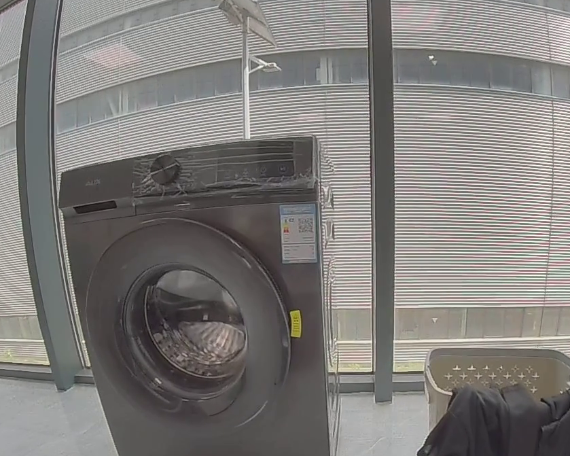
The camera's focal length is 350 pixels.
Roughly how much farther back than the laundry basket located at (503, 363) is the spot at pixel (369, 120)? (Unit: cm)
Approx. 53.6 centimetres.
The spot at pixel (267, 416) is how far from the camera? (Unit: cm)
Approx. 70.1 centimetres.
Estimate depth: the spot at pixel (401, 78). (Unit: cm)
Approx. 124.1 centimetres.
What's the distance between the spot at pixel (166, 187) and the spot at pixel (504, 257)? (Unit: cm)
Approx. 117.9 centimetres.
